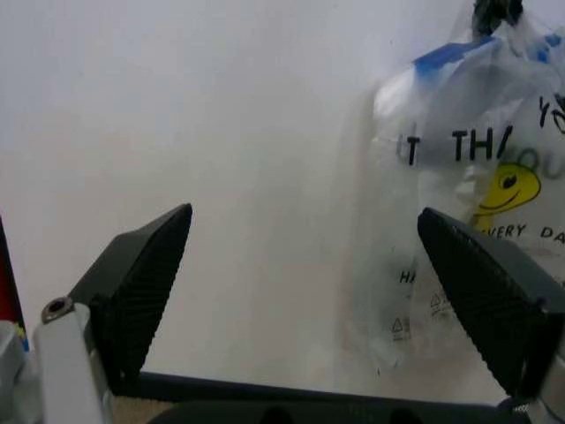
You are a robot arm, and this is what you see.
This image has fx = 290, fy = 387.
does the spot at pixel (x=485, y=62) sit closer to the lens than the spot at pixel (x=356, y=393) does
yes
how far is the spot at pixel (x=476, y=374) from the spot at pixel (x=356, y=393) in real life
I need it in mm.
It's about 238 millimeters.
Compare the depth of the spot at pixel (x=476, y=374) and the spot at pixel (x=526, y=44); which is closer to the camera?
That would be the spot at pixel (x=526, y=44).
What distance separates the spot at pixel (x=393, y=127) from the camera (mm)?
393 millimeters.
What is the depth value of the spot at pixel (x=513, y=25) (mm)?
Close to 398 millimeters.
